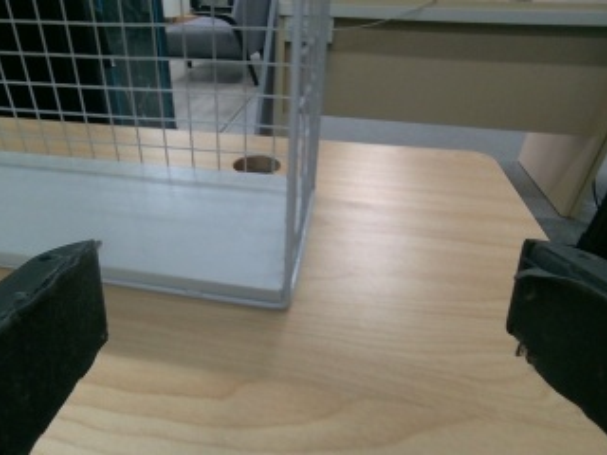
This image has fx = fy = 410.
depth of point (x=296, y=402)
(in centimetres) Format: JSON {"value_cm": 20.0}
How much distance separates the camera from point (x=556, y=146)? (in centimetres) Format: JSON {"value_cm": 188.7}
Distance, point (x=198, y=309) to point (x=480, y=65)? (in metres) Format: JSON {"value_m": 1.544}
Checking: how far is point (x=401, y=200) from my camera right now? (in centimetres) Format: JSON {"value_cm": 37.3}
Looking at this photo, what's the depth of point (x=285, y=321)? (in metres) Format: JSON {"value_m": 0.245}
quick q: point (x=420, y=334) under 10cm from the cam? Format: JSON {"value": false}
